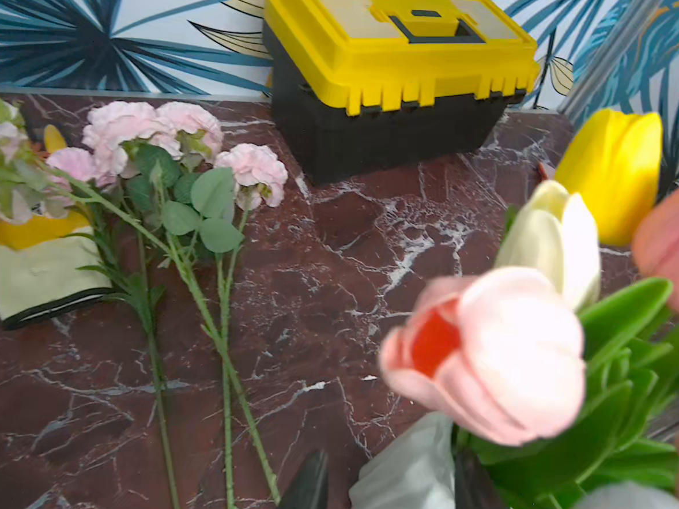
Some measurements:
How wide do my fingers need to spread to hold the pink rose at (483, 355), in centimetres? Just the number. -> 3.7
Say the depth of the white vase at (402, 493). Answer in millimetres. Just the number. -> 221
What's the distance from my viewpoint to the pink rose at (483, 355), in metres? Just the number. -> 0.065
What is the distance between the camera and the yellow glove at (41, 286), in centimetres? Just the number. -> 32.0
